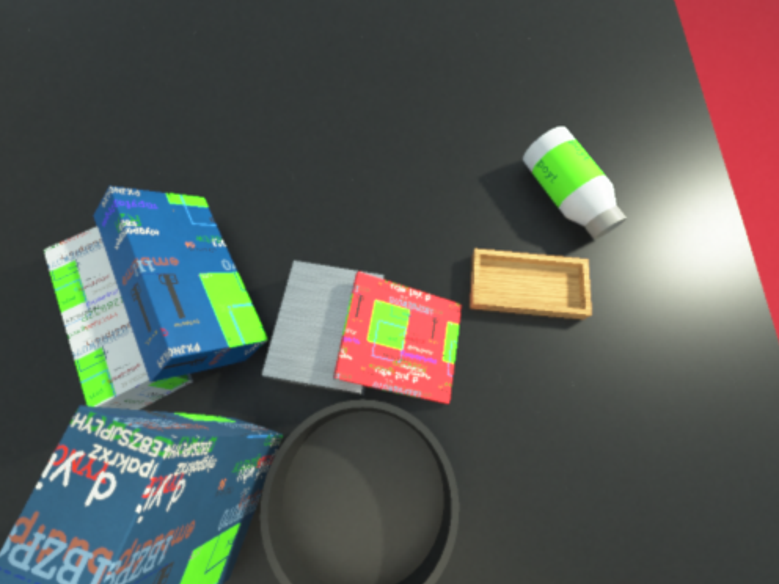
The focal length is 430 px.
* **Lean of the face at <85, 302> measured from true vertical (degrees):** 90
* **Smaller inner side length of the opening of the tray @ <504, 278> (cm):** 4
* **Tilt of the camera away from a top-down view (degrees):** 18
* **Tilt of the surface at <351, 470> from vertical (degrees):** 90
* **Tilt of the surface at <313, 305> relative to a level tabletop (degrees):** 0
